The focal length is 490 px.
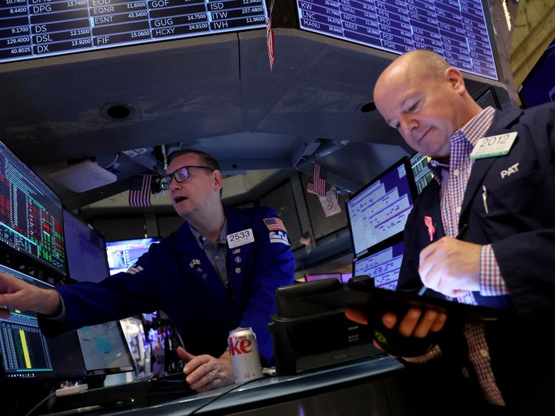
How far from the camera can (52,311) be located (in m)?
1.86

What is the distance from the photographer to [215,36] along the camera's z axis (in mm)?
2378

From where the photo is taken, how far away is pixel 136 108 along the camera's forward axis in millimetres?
2775

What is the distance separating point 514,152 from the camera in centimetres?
131

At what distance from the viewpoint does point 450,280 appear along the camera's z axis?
1.17 meters

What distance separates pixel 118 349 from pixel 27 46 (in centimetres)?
161

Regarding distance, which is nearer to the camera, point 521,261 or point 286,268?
point 521,261

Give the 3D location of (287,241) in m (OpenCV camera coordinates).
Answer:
(0.05, 0.18, 2.56)

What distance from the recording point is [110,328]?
8.77 feet

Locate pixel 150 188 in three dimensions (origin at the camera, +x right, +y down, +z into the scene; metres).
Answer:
(-1.19, -0.18, 4.56)

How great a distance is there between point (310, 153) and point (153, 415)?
3.88 meters

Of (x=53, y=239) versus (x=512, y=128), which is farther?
(x=53, y=239)

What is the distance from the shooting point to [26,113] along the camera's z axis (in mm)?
2575

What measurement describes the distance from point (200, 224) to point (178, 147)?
173 cm

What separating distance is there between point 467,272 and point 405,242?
616 millimetres

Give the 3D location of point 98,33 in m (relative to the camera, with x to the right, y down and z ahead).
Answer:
(-0.86, -0.84, 2.35)

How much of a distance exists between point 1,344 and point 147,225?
576 cm

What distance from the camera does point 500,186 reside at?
4.22 feet

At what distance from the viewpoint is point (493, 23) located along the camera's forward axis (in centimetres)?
342

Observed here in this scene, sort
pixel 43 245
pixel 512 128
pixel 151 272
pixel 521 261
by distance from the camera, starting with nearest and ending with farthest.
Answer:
pixel 521 261
pixel 512 128
pixel 43 245
pixel 151 272

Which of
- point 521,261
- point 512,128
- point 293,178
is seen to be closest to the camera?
point 521,261

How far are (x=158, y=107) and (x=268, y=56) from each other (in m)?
0.75

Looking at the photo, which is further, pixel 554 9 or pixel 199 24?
pixel 554 9
